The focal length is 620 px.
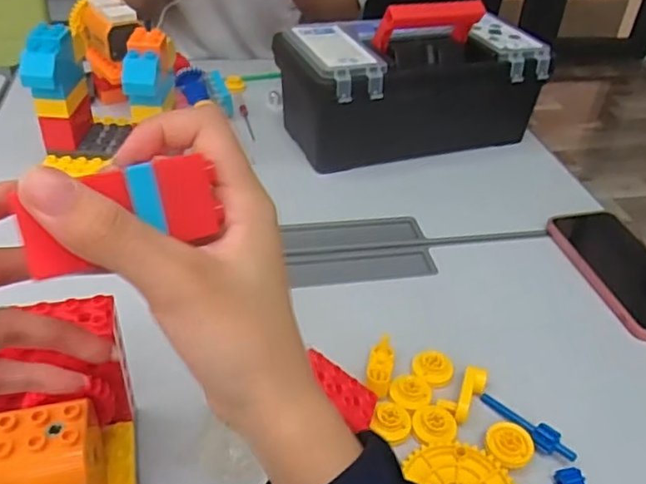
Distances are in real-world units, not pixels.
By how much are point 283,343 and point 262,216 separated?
0.169 feet

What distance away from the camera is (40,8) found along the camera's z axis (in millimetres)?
1271

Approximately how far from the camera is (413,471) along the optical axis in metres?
0.410

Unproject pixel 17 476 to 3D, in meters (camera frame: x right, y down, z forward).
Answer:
(-0.153, 0.118, 0.313)

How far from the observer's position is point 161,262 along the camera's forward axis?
21.3 cm

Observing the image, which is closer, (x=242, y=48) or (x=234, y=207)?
(x=234, y=207)

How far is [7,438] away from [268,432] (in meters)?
0.173

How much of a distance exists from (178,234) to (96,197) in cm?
3.5

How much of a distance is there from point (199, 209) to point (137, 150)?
4.1 cm

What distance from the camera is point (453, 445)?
0.422 m

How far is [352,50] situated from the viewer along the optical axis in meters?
0.680

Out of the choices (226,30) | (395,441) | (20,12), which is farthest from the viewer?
(20,12)

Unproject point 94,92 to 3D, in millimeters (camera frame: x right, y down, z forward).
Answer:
(-298, -195, 805)

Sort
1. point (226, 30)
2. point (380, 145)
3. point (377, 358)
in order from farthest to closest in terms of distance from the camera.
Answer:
point (226, 30), point (380, 145), point (377, 358)

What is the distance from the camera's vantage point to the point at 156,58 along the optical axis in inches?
23.08

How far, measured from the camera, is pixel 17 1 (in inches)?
49.46

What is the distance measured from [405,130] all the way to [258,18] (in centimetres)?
51.4

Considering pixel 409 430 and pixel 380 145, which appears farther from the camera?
pixel 380 145

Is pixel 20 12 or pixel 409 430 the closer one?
pixel 409 430

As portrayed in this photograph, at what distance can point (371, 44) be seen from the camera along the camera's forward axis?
2.283 feet

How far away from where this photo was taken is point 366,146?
0.700m

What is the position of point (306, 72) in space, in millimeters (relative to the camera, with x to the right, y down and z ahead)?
(-17, -182, 660)

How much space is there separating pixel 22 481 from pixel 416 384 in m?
0.267
